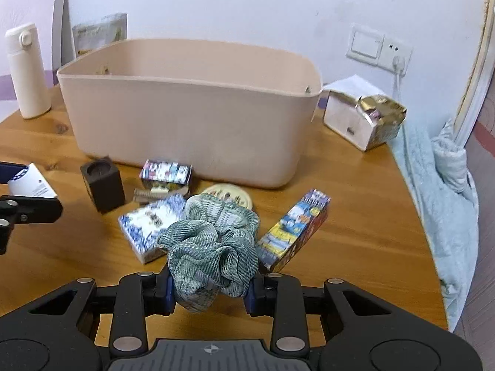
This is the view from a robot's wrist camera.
[request] If a robot used the green scrunchie at (211, 239)'s position as its estimate of where the dark wooden block at (101, 180) is, which way would that estimate be off in the image, right or left?
[reply] right
[request] With a dark bar growing down from the image's top, would the green scrunchie at (211, 239) stay uncovered longer than the dark wooden block at (101, 180)?
[reply] yes
[request] Starting your eye at the dark wooden block at (101, 180) in the image and moving it to the green scrunchie at (211, 239), does your gaze move right or left?
[reply] right
